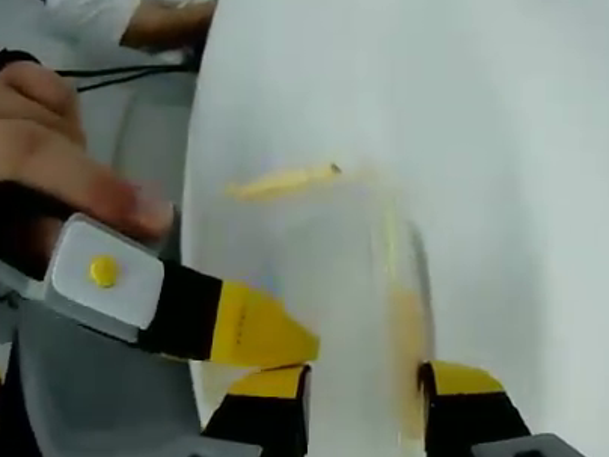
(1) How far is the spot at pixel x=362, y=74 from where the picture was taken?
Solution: 9.1 in.
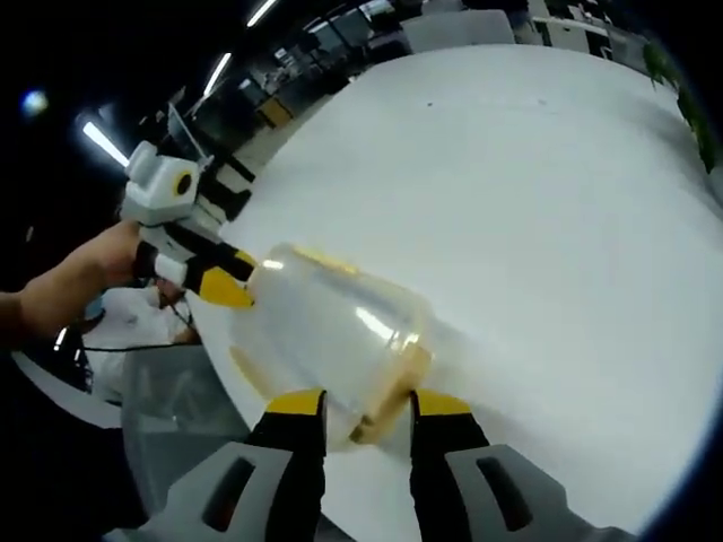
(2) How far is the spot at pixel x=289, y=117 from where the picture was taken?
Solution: 146.6 in.
